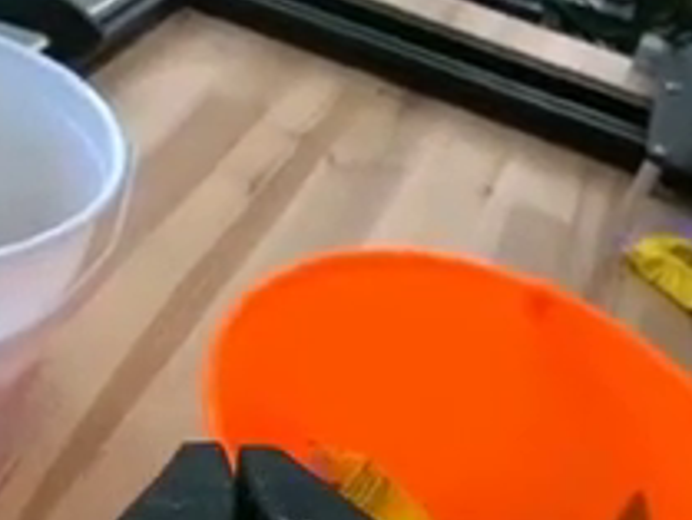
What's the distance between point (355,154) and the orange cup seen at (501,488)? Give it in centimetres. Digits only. 30
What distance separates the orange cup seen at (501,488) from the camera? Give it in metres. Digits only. 0.35
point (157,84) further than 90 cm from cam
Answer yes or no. No
